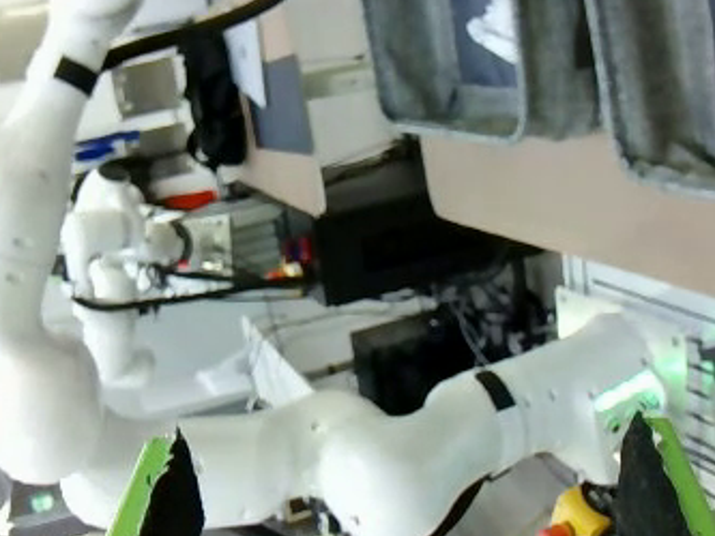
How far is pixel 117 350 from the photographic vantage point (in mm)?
1645

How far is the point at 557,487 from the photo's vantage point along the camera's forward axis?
2.462 metres

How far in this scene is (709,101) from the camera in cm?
48.3

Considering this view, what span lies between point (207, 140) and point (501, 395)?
172.5 centimetres

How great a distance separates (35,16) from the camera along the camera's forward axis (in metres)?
5.452

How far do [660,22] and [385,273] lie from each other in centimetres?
150.9

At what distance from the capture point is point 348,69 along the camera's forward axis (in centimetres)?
223.1

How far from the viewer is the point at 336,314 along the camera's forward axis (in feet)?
10.581

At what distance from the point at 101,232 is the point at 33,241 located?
999mm

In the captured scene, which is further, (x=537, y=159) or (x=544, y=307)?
(x=544, y=307)

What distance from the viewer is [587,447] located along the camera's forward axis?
2.746 feet

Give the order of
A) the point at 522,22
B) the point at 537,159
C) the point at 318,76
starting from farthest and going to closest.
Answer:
the point at 318,76, the point at 537,159, the point at 522,22

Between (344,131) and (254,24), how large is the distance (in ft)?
4.260

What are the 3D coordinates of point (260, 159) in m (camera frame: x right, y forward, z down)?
(-0.272, 2.195, -0.305)

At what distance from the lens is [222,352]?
8.666 feet

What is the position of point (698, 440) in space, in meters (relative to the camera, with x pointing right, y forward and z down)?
(0.366, 0.779, 0.187)

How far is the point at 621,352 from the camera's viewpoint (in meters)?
0.843

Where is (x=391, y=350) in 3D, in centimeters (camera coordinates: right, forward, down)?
(13.0, 295.9, 31.2)

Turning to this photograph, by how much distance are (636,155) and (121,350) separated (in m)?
1.380

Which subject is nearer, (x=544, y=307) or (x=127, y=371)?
(x=127, y=371)

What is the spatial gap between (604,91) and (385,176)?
5.381 ft

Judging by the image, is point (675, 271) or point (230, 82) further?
point (230, 82)

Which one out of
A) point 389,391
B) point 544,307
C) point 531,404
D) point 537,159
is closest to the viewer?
point 537,159
